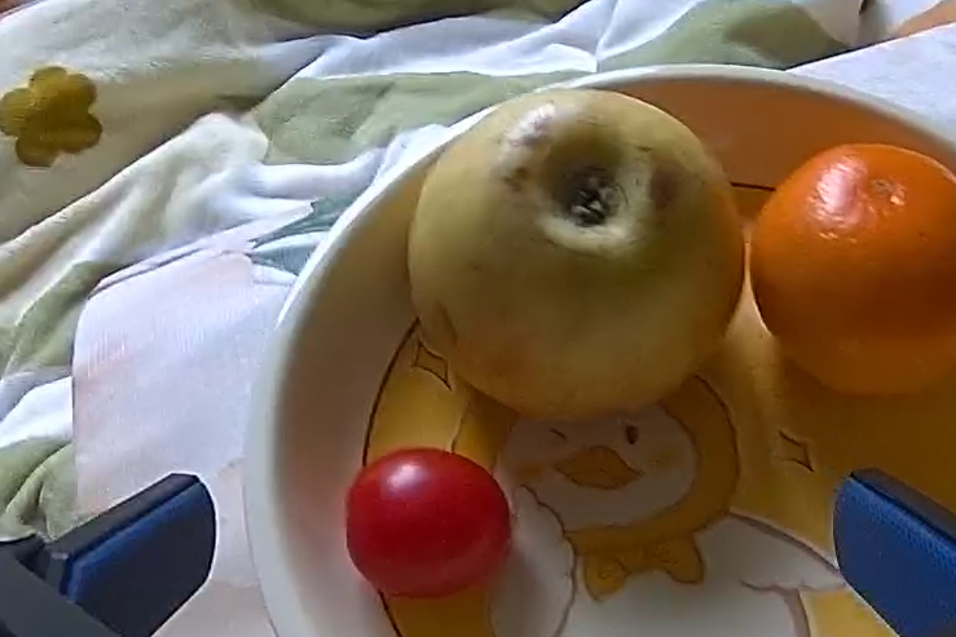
Question: Based on real dimensions, which is larger, the small red tomato near (426, 517) or the orange near (871, 248)?
Answer: orange

Question: If the robot picked up the orange near (871, 248), would it need to carry it left or right to reach the cream round bowl near (346, 318)?
Answer: left

Question: To reach the orange near (871, 248), which way would the small red tomato near (426, 517) need to slide across the image, right or left?
Answer: right

Question: With respect to the picture, does the orange near (871, 248) head down or up to reach the small red tomato near (426, 517)?
Answer: down

Question: With the small red tomato near (426, 517) as the reference, is the cream round bowl near (346, 318) down or up on screen?
Answer: up

